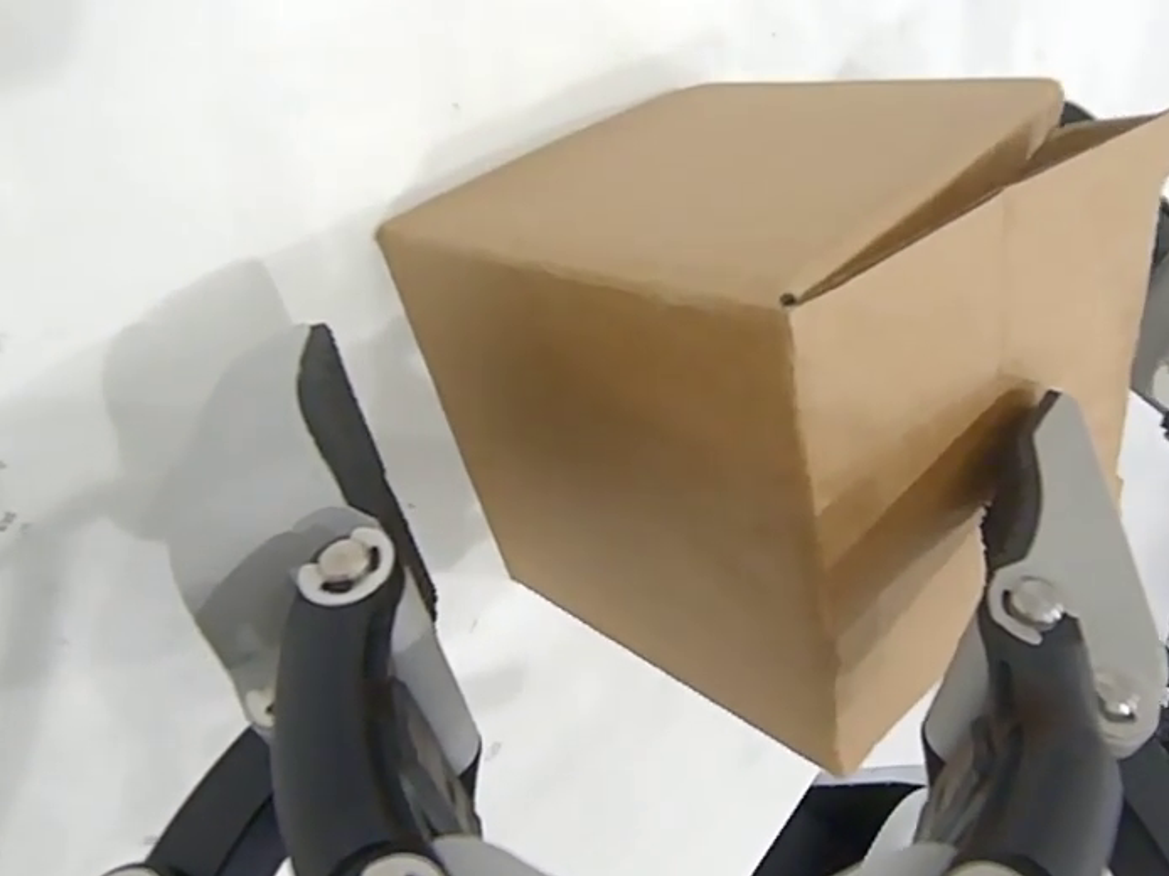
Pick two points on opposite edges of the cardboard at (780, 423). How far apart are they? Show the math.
Actual span ≈ 12.6 cm
Edges: (496, 536), (1146, 279)
Span in pixels = √((1146 − 496)² + (536 − 279)²) = 699 px
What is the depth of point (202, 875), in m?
0.078
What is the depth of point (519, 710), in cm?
18.1
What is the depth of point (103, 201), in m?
0.101
